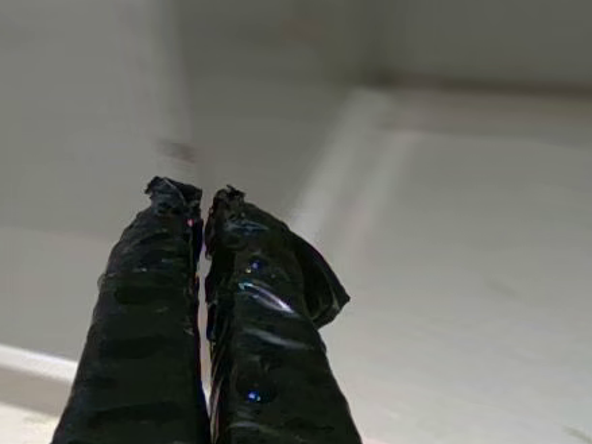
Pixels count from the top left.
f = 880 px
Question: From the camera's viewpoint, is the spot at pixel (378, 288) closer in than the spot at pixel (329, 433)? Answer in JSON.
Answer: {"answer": false}

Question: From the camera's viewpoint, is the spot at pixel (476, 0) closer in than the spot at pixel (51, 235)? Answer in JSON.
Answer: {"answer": false}

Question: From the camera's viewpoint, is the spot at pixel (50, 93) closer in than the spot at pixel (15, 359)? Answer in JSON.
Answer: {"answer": true}

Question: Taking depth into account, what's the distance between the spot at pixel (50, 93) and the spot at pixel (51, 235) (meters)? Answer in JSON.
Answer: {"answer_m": 0.097}

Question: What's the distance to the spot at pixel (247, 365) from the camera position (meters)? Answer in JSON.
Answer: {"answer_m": 0.104}

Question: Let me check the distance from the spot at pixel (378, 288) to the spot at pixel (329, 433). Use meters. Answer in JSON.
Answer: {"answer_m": 0.606}

